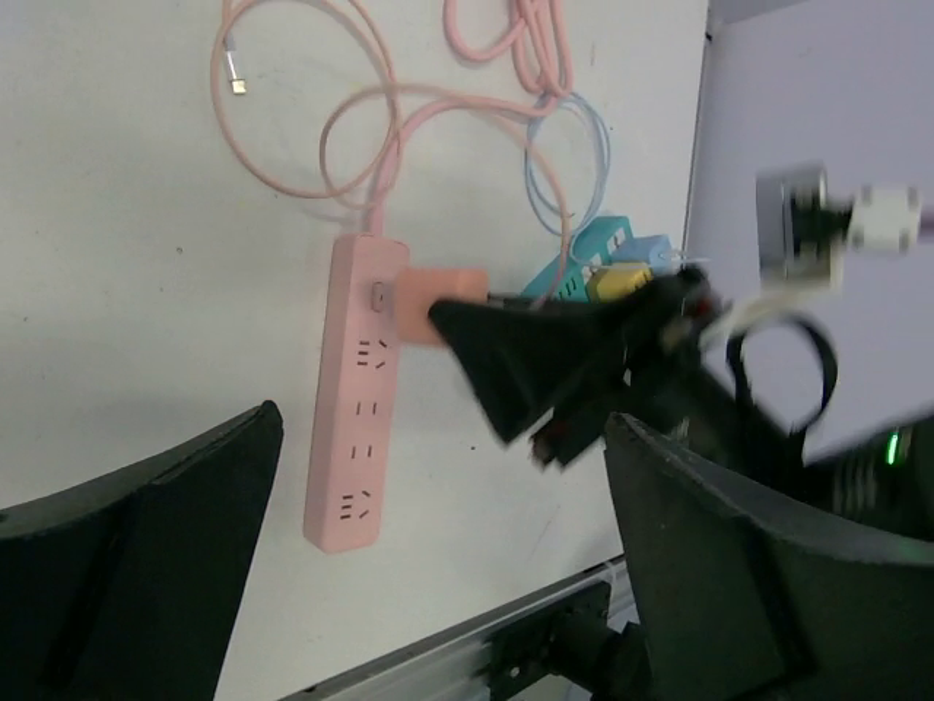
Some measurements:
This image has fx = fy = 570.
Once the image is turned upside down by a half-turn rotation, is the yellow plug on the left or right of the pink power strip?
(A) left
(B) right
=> A
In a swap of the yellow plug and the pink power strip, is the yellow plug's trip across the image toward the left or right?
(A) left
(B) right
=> A
